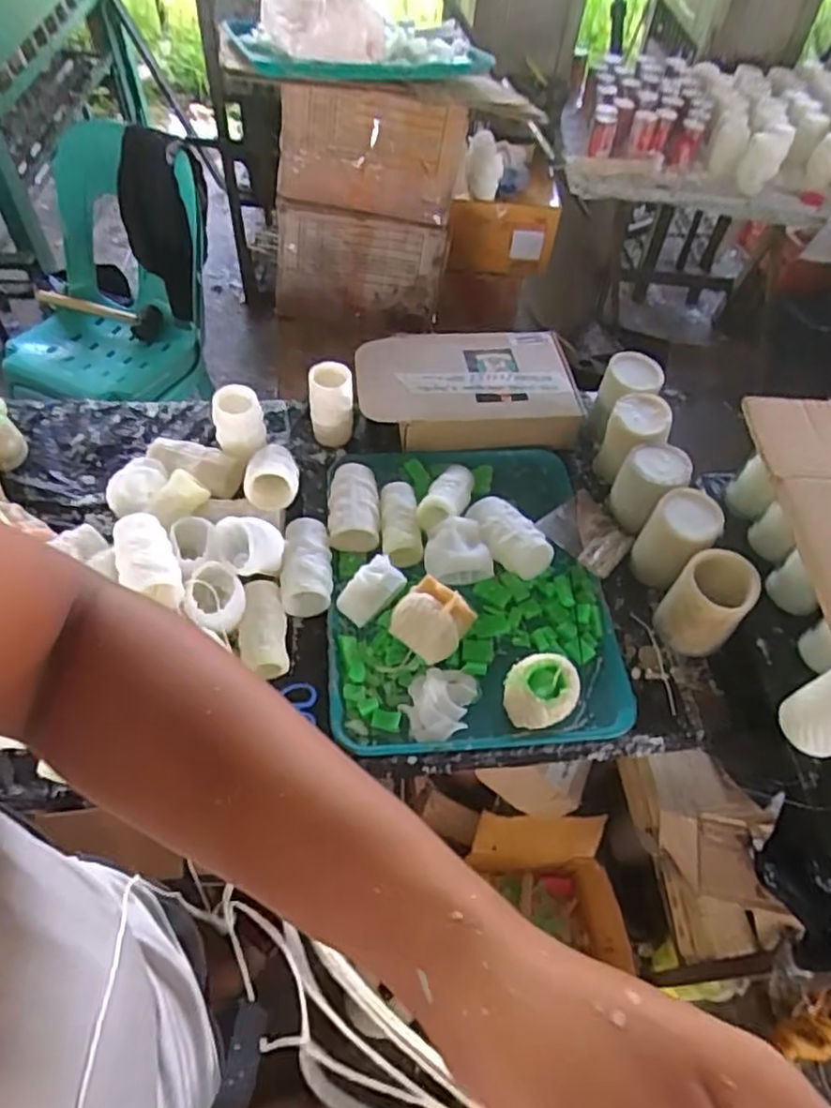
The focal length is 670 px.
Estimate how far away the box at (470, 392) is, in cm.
100.9
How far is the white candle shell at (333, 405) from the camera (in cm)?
94.9
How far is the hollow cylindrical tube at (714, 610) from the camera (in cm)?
79.7
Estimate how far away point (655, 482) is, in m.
0.857
